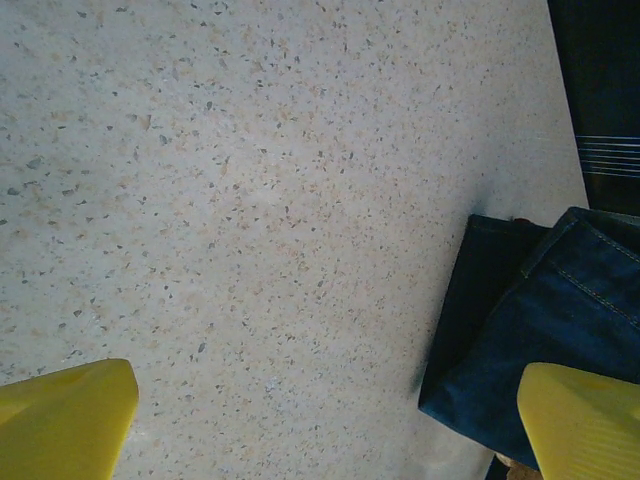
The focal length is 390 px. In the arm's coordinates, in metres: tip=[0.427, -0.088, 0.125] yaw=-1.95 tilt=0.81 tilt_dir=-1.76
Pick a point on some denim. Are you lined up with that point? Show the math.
Denim: at (565, 309)
Spot straight below the gripper: (141, 259)
Error right in the picture: about 0.272 m
Error up in the picture: about -0.090 m
Picture right, in the arm's axes = (cos(yaw), sin(yaw)) = (cos(-1.95), sin(-1.95)) = (-0.370, -0.929)
Picture up, in the arm's axes = (-sin(yaw), cos(yaw)) = (0.929, -0.370)
Move = error right * picture right + error up * picture up = 0.272 * (-0.370, -0.929) + (-0.090) * (0.929, -0.370) = (-0.184, -0.219) m
Target = tip + move = (0.427, -0.088) + (-0.184, -0.219) = (0.243, -0.307) m
Distance to move = sqrt((-0.184)^2 + (-0.219)^2) = 0.286 m
Lined up (within 0.02 m)? 0.286 >= 0.02, so no
